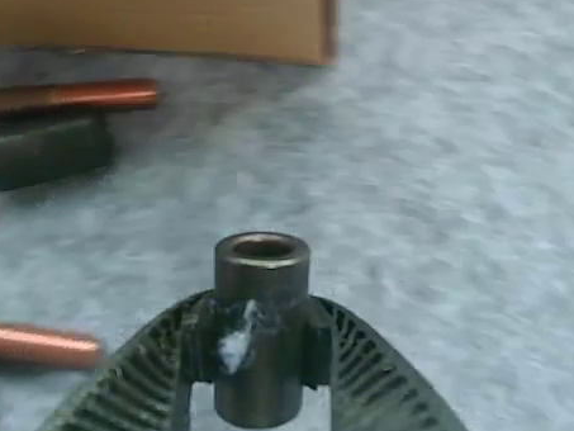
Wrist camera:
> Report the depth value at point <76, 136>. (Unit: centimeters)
15.9 centimeters.
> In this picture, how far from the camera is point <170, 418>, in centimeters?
9.0 centimeters.
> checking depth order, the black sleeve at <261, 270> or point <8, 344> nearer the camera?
The black sleeve at <261, 270>.
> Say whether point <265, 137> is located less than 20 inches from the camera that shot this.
Yep.
